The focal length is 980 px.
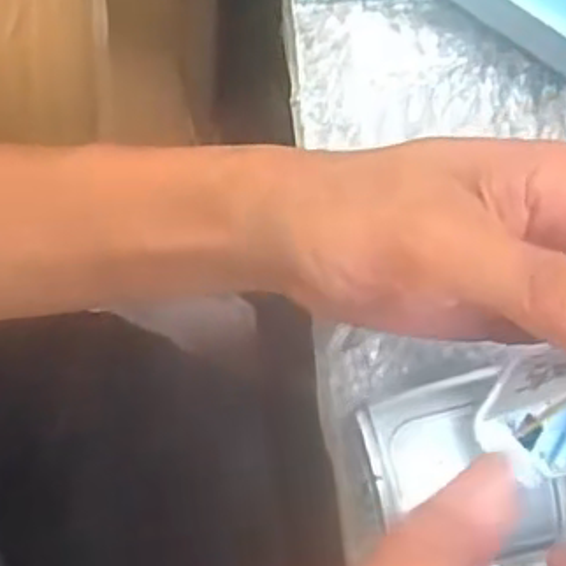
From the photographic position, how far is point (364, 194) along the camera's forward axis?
27.4cm

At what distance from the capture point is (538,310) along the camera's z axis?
9.55 inches

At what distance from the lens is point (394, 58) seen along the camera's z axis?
0.38m

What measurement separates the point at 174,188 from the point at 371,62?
111 mm

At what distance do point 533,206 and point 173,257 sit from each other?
120 mm

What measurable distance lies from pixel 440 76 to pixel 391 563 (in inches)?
8.46

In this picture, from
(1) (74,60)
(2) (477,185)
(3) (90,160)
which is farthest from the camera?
(1) (74,60)

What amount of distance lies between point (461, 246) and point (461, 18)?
16.7cm

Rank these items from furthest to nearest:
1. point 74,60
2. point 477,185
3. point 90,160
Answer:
point 74,60
point 90,160
point 477,185

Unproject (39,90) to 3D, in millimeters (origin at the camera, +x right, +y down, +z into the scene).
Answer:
(-97, -77, 389)

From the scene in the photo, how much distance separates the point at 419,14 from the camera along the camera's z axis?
0.39m

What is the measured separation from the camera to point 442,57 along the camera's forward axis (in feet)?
1.25

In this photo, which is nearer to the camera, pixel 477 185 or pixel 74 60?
pixel 477 185

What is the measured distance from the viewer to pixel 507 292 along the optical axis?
24.6 centimetres

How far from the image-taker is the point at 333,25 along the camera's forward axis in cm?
38.7

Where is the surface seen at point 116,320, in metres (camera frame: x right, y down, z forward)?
(-0.092, 0.020, 0.554)

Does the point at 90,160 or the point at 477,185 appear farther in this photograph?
the point at 90,160

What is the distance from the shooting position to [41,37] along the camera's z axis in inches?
14.67

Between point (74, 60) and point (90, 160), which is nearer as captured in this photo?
point (90, 160)

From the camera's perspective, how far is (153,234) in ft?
1.06

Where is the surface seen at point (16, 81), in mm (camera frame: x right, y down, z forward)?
(-105, -80, 386)

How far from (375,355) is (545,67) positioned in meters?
0.13

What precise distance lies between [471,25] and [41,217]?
184 mm
